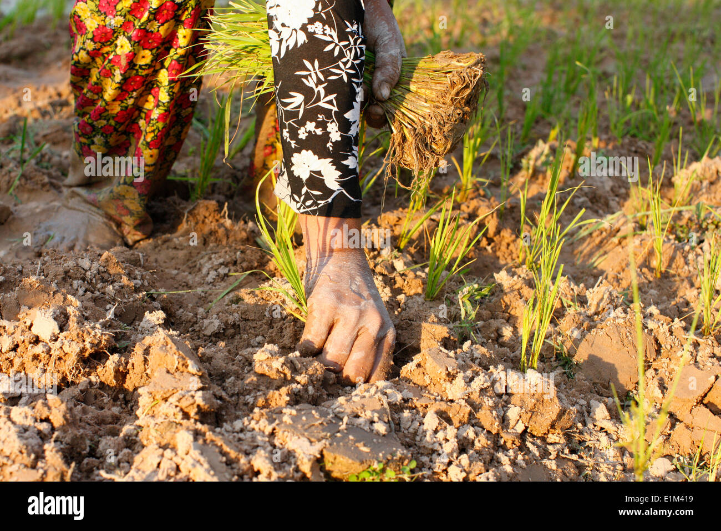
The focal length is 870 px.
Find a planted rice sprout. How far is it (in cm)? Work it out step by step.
Position in the image: (639, 405)
Opposite edges: (632, 238), (641, 479)
Apparent span = sqrt((641 - 632)**2 + (479 - 238)**2) = 241 px
Physical span ~ 20.9 cm
Depth = focal length * physical span / apparent span = 870 * 20.9 / 241 = 75.4 cm
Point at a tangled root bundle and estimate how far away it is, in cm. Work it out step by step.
Position in the image: (431, 106)
Opposite edges: (398, 165), (461, 54)
Apparent span = sqrt((461 - 398)**2 + (165 - 54)**2) = 128 px
Physical span ~ 13.1 cm
Depth = focal length * physical span / apparent span = 870 * 13.1 / 128 = 89.0 cm
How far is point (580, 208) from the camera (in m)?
1.161
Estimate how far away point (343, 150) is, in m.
0.819
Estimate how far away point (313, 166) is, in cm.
82.0
